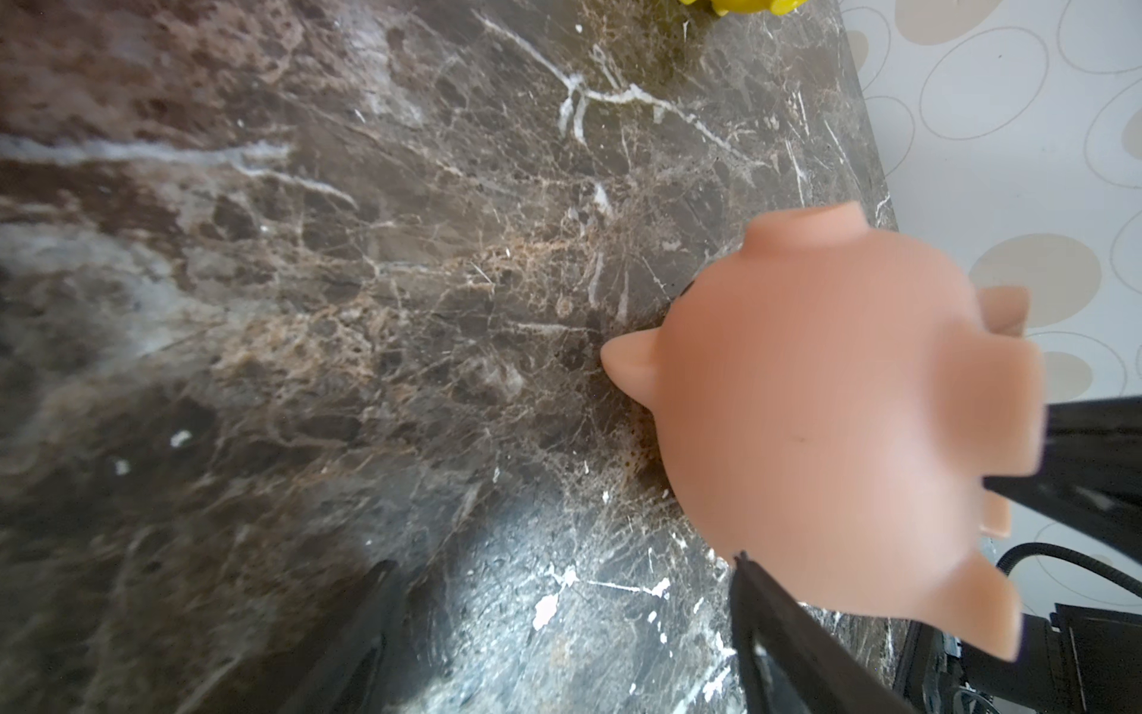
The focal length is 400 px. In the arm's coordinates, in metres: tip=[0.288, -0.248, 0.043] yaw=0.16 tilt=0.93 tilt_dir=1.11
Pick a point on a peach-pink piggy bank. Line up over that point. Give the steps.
Peach-pink piggy bank: at (838, 392)
Where the gripper would land: (498, 558)
Gap right in the picture: about 0.048 m
Gap up in the picture: about 0.041 m
Picture right, in the arm's axes = (cos(yaw), sin(yaw)) = (cos(0.16), sin(0.16)) = (0.987, 0.159)
Picture up, in the arm's axes = (-sin(yaw), cos(yaw)) = (-0.159, 0.987)
Move = gap right * picture right + gap up * picture up = 0.048 * (0.987, 0.159) + 0.041 * (-0.159, 0.987) = (0.041, 0.048) m
Goal = tip + move = (0.288, -0.248) + (0.041, 0.048) = (0.329, -0.200) m
Distance to move = sqrt(0.041^2 + 0.048^2) = 0.063 m
Lined up to begin with (within 0.02 m)? 0.063 >= 0.02, so no
